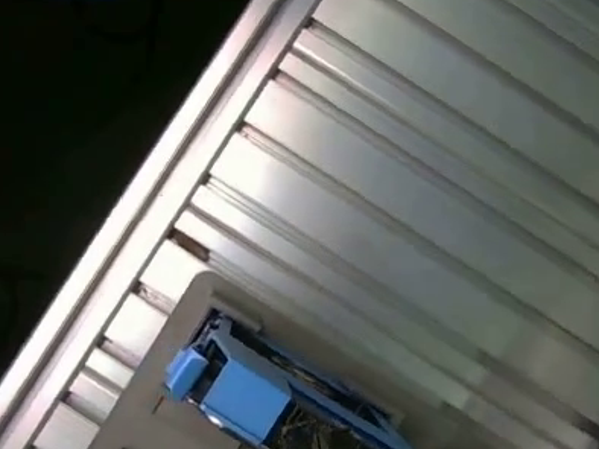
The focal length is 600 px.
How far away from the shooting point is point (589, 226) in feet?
1.291

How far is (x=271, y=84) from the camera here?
38.0 centimetres

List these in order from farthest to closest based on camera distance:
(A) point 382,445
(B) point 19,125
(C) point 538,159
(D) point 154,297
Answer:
1. (B) point 19,125
2. (C) point 538,159
3. (D) point 154,297
4. (A) point 382,445

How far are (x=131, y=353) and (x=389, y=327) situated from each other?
161 mm

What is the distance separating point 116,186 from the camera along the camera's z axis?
1180mm

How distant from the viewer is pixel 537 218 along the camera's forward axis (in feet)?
1.282

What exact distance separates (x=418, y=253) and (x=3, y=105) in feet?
3.470

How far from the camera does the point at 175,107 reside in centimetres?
119.9

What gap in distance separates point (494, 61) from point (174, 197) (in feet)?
0.732

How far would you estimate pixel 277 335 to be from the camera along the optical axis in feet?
1.207

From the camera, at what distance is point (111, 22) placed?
1194 mm

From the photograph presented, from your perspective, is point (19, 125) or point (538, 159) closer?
point (538, 159)

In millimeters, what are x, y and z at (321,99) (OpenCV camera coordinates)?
(14, -79, 383)

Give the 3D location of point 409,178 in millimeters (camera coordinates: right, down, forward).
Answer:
(69, -29, 385)

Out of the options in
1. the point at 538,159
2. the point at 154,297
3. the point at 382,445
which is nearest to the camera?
the point at 382,445

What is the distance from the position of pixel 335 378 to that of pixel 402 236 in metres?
0.097

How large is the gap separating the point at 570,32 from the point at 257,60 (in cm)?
20.5

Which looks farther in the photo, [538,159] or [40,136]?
[40,136]

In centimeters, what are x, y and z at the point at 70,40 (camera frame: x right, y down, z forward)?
(-46.0, -37.0, 118.4)

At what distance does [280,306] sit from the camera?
0.374 metres

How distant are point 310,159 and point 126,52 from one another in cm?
93.9

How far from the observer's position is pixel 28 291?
115.8 centimetres
